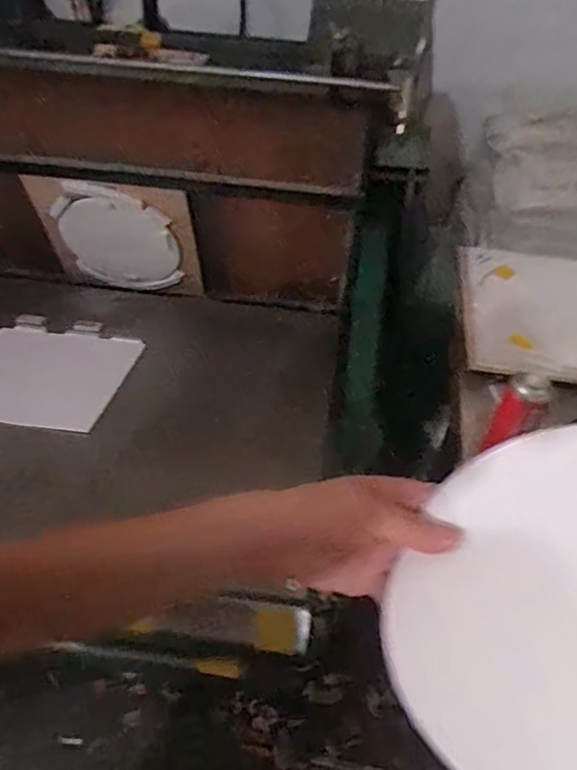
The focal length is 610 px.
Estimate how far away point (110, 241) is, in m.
1.22
